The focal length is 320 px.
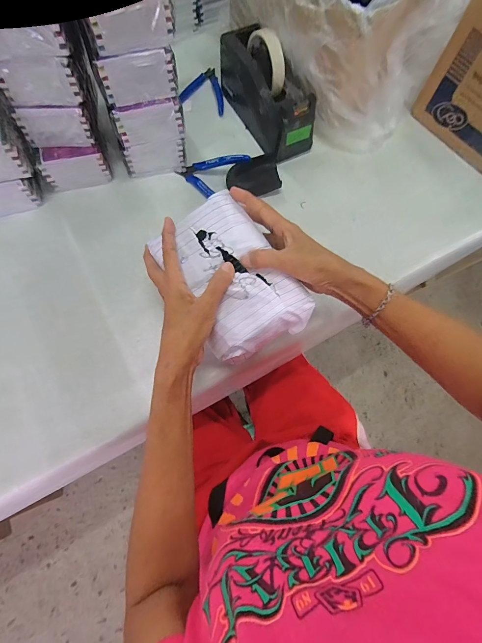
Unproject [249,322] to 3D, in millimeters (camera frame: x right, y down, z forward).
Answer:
(9, 1, 338)

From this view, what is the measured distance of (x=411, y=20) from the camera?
43.0 cm

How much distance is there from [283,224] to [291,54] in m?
0.29

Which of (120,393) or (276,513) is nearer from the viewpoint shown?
(276,513)

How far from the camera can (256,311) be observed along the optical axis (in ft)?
1.12

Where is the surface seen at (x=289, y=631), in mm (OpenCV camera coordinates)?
(27, 175, 178)

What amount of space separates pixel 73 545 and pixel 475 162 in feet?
4.61

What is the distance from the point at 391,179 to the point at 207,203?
1.107 ft

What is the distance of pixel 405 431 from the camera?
1.16 metres

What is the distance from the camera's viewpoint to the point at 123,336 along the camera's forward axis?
42.4 centimetres

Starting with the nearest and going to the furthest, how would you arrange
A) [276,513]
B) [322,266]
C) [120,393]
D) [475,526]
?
[475,526] < [276,513] < [322,266] < [120,393]

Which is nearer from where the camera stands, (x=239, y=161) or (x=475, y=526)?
(x=475, y=526)

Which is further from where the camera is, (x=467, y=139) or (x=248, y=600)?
(x=467, y=139)

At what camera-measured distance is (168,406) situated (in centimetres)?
30.7

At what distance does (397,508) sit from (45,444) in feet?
1.24

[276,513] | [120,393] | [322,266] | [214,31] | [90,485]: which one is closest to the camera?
[276,513]

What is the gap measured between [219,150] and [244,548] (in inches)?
21.49

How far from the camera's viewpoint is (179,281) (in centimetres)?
33.3

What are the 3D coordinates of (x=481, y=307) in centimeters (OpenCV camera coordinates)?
(99.0, -5.8, 129.8)

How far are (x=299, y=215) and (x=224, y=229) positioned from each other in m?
0.20

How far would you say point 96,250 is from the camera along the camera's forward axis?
0.46m

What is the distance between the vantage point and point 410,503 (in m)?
0.23

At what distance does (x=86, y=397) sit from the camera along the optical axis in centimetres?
40.4
